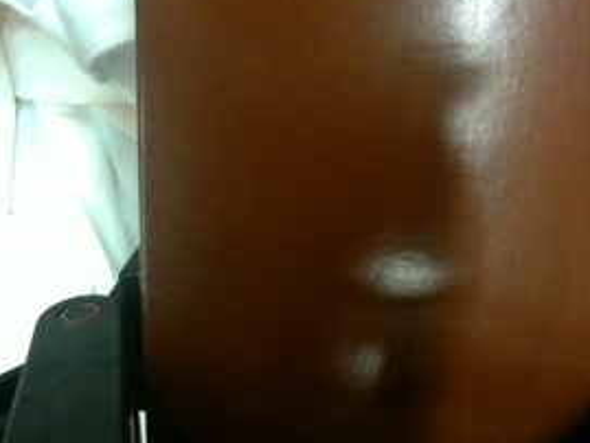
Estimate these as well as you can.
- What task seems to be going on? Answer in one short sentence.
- The gripper seems to be up close to a smooth brown object, perhaps to handle it, but the exact task isn't clear.
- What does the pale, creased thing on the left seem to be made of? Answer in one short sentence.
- It seems to be made of fabric, though the bright light makes it hard to be certain.
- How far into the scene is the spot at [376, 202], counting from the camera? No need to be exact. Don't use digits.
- Six centimetres.
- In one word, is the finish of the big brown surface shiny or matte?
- Shiny
